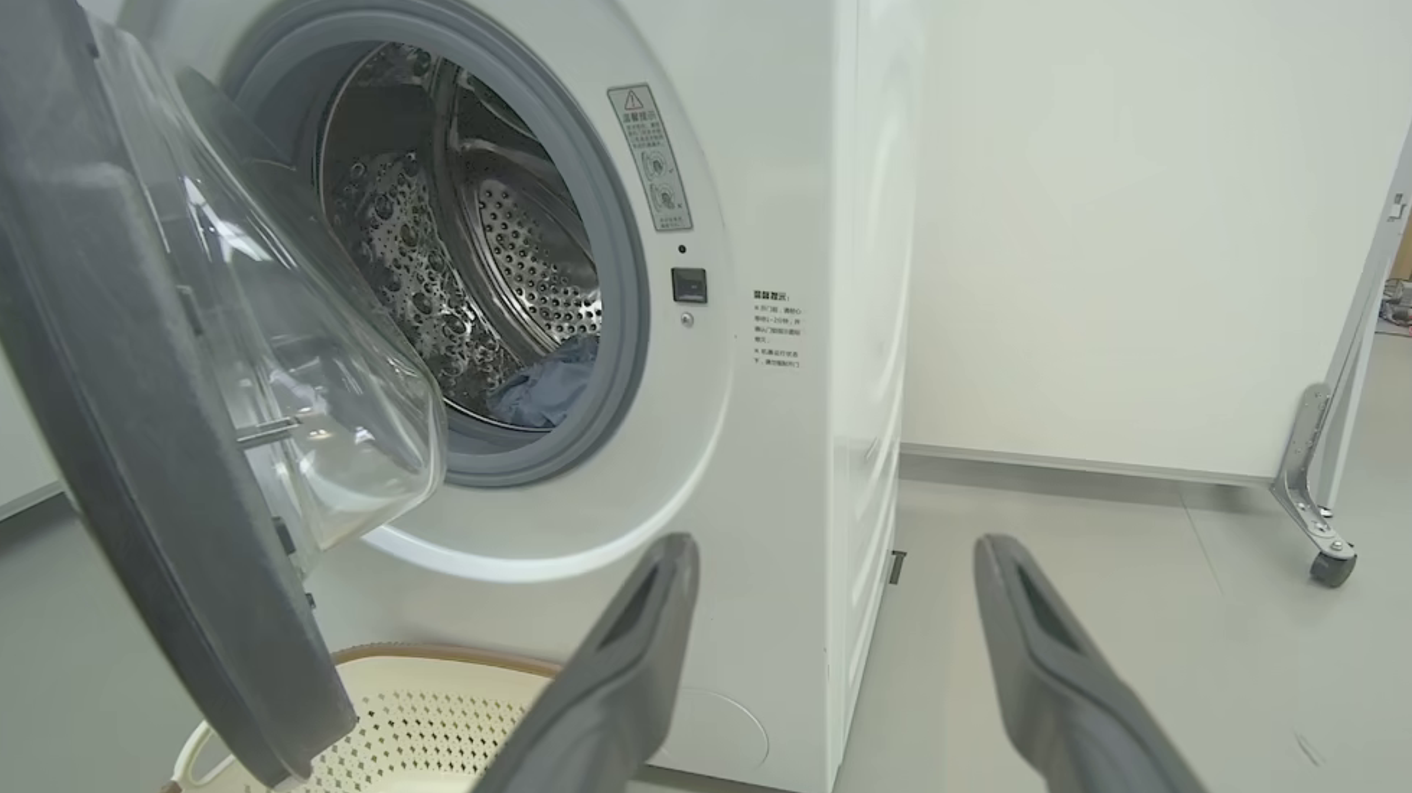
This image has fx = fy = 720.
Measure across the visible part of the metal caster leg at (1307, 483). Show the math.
Actual size ≈ 23.7 cm
Edges: (1297, 413), (1323, 584)
Size in the image = √((1323 - 1297)² + (584 - 413)²) = 173 px
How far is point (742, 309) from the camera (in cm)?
39.8
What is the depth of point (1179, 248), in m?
0.90
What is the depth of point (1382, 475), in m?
1.16
